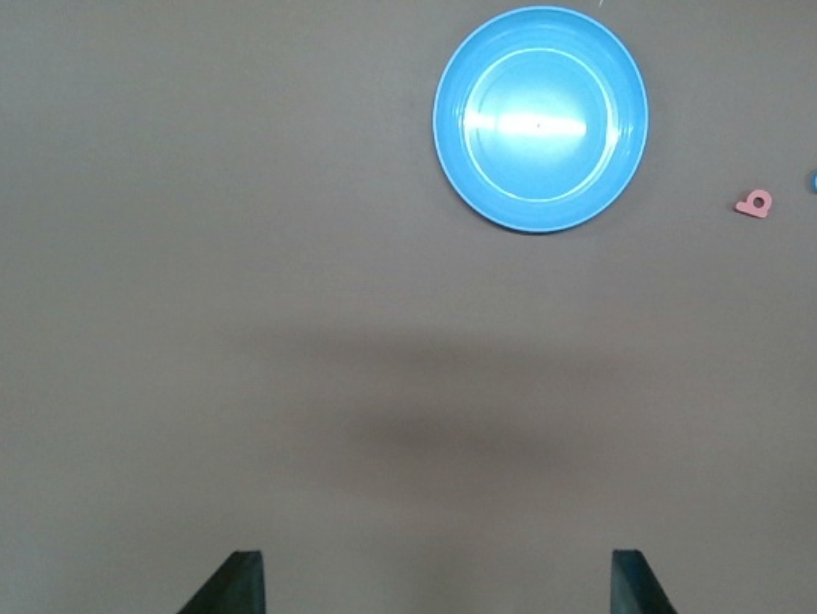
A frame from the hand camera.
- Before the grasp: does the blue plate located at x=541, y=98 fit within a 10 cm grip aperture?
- no
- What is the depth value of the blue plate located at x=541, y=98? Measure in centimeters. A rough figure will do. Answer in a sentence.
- From the viewpoint of this photo, the blue plate located at x=541, y=98 is 55 cm away.
